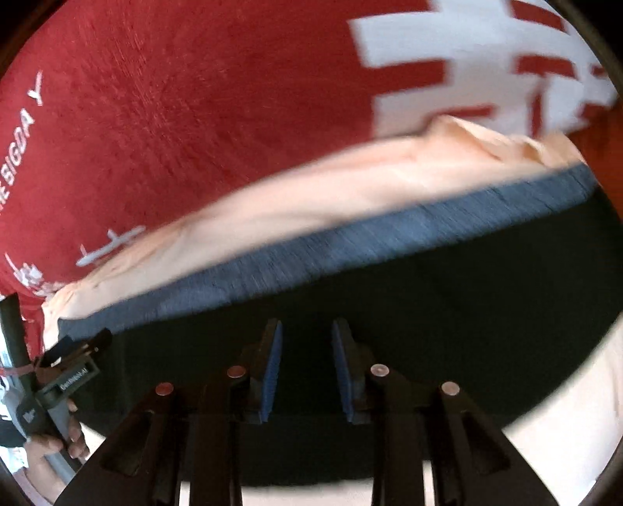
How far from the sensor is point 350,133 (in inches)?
5.43

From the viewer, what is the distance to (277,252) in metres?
0.184

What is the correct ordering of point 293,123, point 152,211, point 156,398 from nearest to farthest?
point 156,398, point 293,123, point 152,211

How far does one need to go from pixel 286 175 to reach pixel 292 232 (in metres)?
0.045

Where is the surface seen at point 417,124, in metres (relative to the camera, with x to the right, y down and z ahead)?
(0.078, -0.098, 0.132)

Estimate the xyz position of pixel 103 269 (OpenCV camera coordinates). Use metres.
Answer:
(-0.289, 0.004, 0.253)

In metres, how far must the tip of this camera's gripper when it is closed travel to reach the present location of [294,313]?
0.037

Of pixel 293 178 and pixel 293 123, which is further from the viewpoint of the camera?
pixel 293 178

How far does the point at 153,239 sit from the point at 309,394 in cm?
22.0

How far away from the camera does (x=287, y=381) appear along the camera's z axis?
0.148 metres

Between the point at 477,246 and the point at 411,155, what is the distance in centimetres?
8.3

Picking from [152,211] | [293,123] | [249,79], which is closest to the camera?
[249,79]

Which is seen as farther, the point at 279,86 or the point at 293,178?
the point at 293,178

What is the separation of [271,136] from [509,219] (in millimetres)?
187

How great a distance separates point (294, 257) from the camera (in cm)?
17.9

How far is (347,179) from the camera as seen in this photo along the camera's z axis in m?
0.168

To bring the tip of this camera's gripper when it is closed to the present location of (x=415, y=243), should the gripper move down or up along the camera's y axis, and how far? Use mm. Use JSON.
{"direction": "up", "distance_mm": 52}

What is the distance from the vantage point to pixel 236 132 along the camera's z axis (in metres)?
0.129

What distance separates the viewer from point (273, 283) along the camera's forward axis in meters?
0.178

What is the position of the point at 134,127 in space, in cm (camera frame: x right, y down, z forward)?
(-11.1, -9.0, 10.6)

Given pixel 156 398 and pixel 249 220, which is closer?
pixel 156 398

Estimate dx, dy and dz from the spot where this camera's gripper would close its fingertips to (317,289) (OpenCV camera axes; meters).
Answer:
(0.007, -0.021, 0.036)

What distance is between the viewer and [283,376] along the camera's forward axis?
0.491 ft

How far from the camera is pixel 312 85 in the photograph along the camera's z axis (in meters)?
0.106

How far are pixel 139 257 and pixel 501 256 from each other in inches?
13.93

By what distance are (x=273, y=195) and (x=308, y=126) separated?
0.065 metres

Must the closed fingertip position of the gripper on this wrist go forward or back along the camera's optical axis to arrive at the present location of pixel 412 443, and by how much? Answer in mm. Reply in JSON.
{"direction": "back", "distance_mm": 84}
